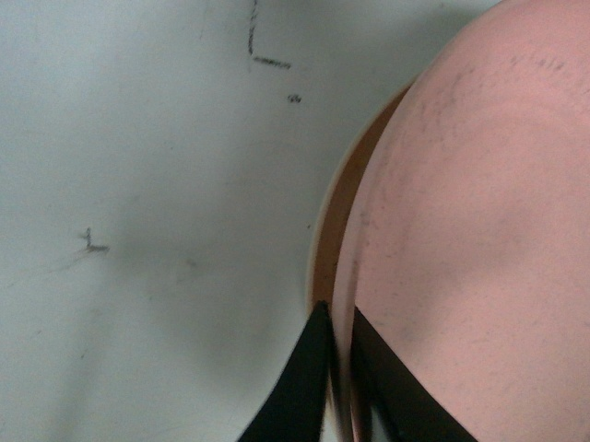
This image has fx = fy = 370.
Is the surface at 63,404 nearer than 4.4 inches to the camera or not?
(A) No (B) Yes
A
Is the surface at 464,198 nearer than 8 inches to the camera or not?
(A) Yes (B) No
A
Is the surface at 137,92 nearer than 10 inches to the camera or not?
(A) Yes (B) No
A
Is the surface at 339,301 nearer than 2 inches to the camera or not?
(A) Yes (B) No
B
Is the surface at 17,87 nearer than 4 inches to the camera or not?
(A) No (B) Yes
A
